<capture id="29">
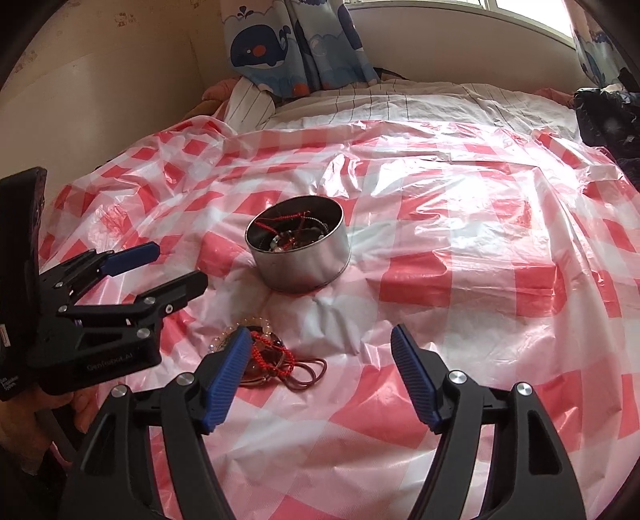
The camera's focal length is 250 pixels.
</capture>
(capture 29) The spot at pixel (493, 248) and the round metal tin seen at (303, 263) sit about 16.9 centimeters from each other.
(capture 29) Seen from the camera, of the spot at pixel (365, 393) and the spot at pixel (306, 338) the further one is the spot at pixel (306, 338).
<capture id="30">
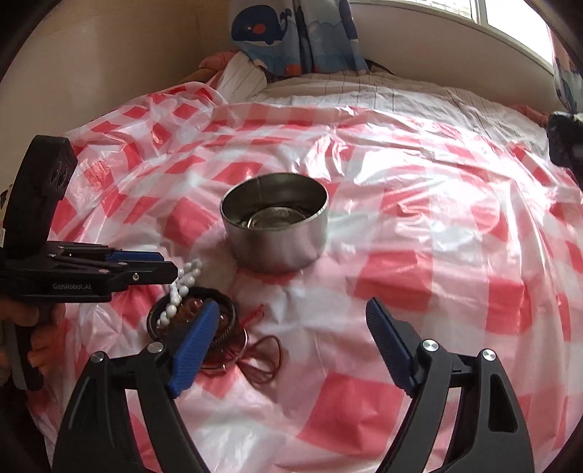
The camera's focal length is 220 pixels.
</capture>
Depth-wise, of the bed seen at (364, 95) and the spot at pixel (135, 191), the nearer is the spot at pixel (135, 191).
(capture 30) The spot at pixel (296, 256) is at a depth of 18.4 centimeters.
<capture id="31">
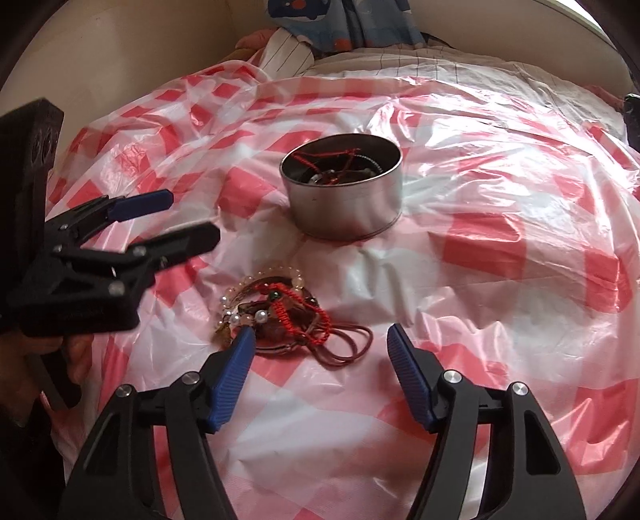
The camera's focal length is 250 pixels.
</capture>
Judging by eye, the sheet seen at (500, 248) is 12.3 centimeters from the camera.
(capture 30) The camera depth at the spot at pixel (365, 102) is 51.7 centimeters.
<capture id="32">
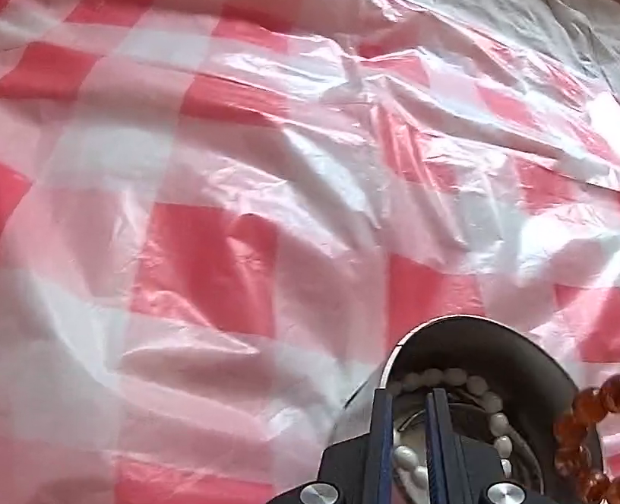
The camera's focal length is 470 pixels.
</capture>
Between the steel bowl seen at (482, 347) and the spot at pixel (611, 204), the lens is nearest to the steel bowl seen at (482, 347).
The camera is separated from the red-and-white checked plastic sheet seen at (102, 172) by 19.0 centimeters.
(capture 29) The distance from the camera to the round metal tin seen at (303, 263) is 20.5 centimeters.
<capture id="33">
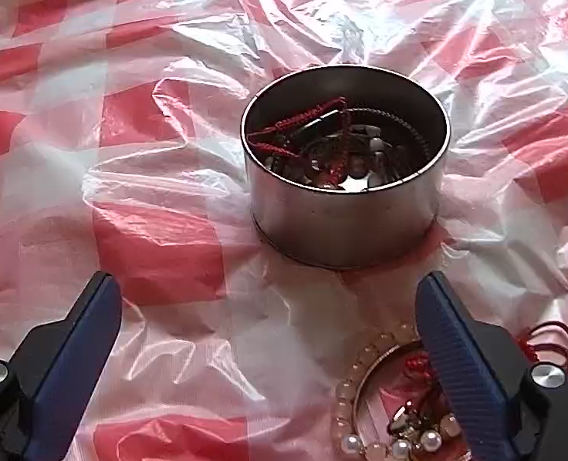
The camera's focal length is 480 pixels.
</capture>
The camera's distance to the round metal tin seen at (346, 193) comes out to 18.0 centimeters.
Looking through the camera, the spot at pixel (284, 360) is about 18.2 centimeters away.
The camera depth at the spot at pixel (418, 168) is 21.8 centimeters.
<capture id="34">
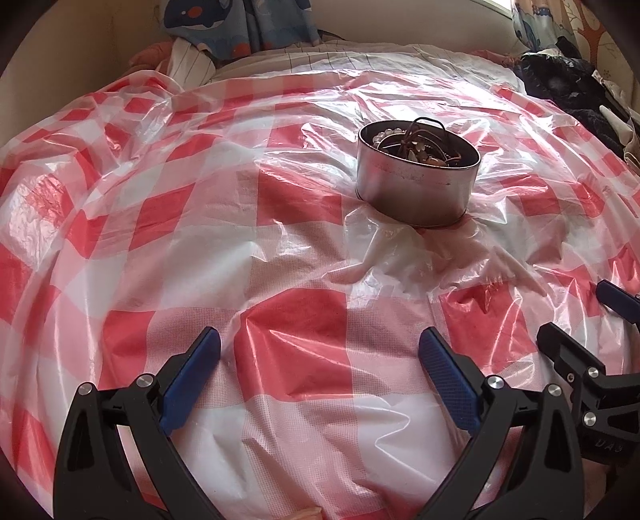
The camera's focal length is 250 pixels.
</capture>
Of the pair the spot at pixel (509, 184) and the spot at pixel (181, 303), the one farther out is the spot at pixel (509, 184).
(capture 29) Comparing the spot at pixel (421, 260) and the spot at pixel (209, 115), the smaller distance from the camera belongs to the spot at pixel (421, 260).
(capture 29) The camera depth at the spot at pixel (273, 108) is 72.2 centimeters.
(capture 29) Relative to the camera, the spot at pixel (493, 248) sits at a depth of 17.8 centimeters.
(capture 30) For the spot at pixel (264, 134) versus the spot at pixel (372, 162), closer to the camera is the spot at pixel (372, 162).
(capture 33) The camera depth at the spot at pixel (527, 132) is 23.7 centimeters.
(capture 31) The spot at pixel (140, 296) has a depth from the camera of 7.6 centimeters.
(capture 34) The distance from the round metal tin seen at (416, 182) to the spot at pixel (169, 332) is 16.8 centimeters.
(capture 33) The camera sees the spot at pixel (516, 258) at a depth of 19.7 centimeters.
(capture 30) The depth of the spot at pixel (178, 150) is 44.7 centimeters.
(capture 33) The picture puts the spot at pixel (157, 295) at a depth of 19.3 centimeters.
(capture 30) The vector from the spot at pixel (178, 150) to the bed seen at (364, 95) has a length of 54.1 centimeters.
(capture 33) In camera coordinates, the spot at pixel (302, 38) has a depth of 32.1 centimeters.
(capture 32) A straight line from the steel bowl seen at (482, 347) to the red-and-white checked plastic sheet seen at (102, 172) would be 17.7 centimeters long.
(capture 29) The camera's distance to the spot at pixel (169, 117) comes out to 78.3 centimeters.
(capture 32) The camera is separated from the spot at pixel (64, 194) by 17.8 centimeters.
